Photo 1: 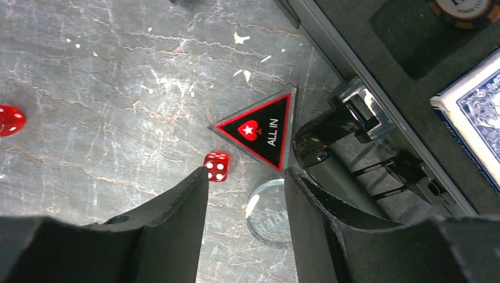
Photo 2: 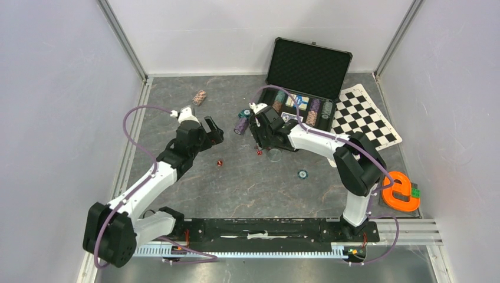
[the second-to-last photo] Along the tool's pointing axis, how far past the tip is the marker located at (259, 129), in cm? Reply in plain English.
Projected onto the approach axis, the distance from the fingertips to the marker located at (259, 129) comes to 4.2 cm.
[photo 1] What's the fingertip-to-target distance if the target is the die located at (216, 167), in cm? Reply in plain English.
Distance from the claw tips to the die located at (216, 167) is estimated at 4.9 cm.
